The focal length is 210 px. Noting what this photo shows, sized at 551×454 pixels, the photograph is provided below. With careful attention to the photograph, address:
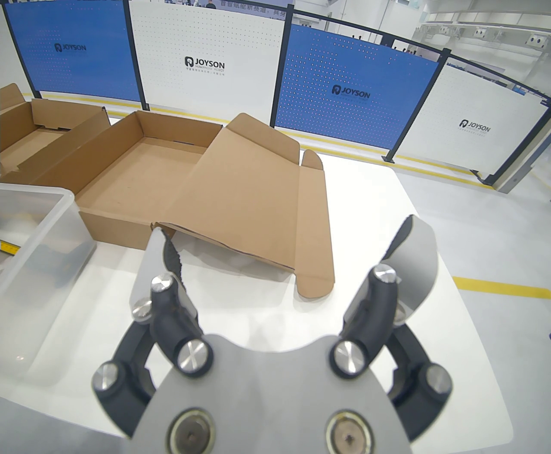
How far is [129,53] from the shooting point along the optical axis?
191.6 cm

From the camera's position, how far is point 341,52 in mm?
1819

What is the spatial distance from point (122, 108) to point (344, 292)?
9.857ft

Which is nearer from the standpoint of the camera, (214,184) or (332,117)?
(214,184)

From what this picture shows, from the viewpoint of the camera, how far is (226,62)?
1.96 m

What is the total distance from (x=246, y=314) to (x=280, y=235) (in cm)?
12.7

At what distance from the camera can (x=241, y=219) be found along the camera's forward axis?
0.32 metres

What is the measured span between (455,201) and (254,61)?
2456 millimetres

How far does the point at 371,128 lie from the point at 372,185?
2.16 m

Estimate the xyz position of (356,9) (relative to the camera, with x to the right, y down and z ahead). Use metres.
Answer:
(0.898, -2.318, 2.108)

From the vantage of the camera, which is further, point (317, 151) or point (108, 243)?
point (317, 151)

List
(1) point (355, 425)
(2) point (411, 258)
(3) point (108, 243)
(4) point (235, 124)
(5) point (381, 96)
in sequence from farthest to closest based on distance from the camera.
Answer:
1. (5) point (381, 96)
2. (4) point (235, 124)
3. (3) point (108, 243)
4. (2) point (411, 258)
5. (1) point (355, 425)

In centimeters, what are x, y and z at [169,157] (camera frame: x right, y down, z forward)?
(-24.3, -14.2, 46.8)

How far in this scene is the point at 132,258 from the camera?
0.29 m

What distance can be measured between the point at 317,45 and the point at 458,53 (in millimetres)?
1937

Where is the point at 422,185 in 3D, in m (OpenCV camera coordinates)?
(1.558, -0.356, 2.134)

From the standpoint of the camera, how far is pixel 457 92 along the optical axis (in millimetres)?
1891

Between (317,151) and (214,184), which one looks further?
(317,151)

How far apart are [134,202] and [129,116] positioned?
23.7 centimetres

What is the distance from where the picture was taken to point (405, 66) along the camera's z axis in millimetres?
1825

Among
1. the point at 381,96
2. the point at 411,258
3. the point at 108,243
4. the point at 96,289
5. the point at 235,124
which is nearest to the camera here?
the point at 411,258

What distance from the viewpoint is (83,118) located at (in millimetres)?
459

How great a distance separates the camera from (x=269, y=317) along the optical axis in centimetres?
27.0
